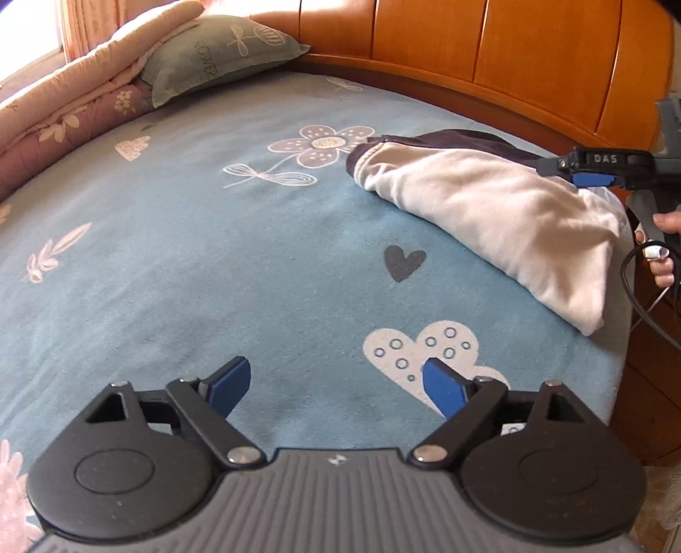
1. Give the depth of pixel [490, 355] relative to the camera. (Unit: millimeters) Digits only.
201
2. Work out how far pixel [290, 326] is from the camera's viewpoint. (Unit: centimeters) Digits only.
21.8
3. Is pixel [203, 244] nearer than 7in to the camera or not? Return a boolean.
False
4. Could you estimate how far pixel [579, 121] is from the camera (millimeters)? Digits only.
376
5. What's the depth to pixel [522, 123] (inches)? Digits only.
18.1
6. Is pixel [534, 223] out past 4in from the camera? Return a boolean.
True
